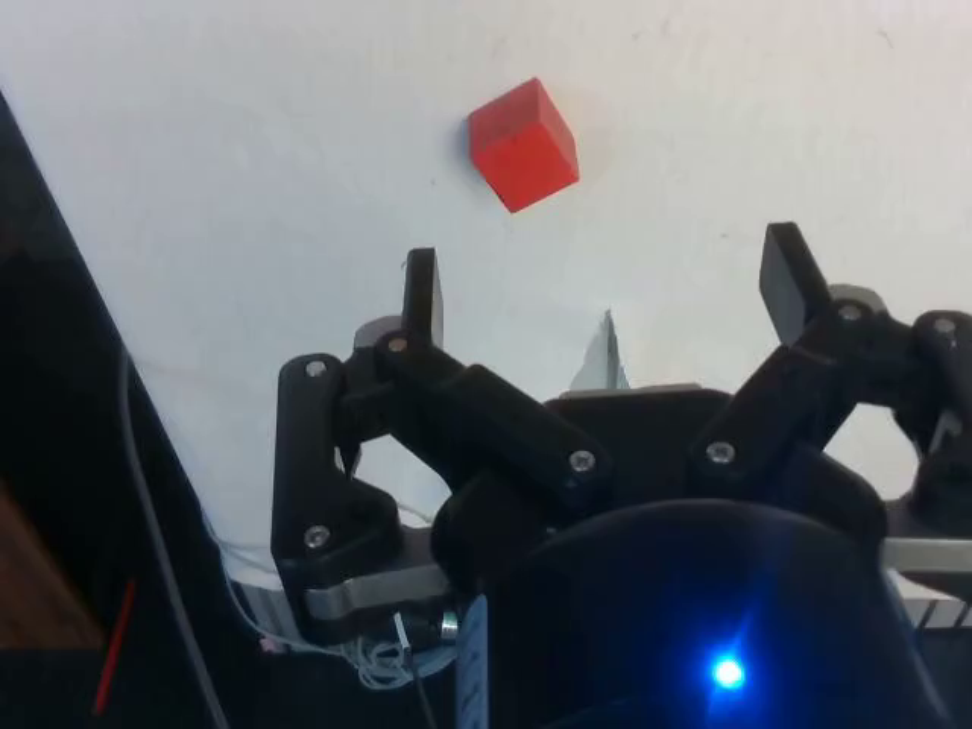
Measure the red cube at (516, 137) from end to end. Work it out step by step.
True span ≈ 6.8 cm
Edge pixels: (495, 99), (548, 194)
Span in the image = √((548 − 495)² + (194 − 99)²) = 109 px
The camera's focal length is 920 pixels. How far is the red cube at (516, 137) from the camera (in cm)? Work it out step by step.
Depth = focal length × true span ÷ span in the image = 920 × 6.8 ÷ 109 = 57.4 cm
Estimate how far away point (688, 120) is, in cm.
58.6
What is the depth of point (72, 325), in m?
1.39
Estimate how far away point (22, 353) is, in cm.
135.6
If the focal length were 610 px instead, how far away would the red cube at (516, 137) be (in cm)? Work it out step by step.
Depth = focal length × true span ÷ span in the image = 610 × 6.8 ÷ 109 = 38.1 cm
